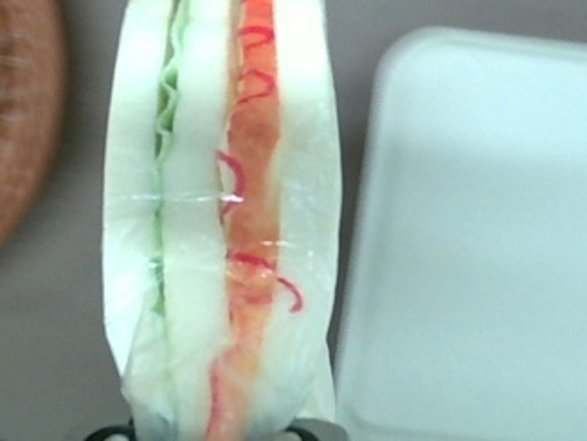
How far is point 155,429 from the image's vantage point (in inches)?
4.78

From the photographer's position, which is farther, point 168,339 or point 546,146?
point 546,146

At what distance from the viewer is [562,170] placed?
401mm

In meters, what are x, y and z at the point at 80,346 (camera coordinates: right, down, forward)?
(-0.134, 0.079, 0.443)

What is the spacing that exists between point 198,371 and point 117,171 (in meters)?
0.042

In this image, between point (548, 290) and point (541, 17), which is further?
point (548, 290)

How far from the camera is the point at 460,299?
1.399ft

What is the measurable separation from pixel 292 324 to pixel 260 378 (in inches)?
0.46

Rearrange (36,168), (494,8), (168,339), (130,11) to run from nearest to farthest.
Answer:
(168,339) → (130,11) → (36,168) → (494,8)

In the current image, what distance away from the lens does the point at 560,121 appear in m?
0.393

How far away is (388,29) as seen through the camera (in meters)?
0.382

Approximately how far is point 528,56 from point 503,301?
14.5cm

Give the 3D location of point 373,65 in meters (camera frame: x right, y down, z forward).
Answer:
(0.045, -0.087, 0.388)

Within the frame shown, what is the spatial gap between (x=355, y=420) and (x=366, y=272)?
0.327 feet

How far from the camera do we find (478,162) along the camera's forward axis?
1.315 ft

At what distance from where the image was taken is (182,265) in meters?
0.129

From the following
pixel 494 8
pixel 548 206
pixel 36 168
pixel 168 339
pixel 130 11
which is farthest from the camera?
pixel 548 206

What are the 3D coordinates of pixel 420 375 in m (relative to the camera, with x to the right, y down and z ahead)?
(0.078, 0.095, 0.442)

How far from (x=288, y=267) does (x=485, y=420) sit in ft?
1.179

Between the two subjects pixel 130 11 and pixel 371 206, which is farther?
pixel 371 206

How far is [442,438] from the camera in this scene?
0.454m

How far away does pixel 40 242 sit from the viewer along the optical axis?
422 millimetres

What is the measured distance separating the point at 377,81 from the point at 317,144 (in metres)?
0.260
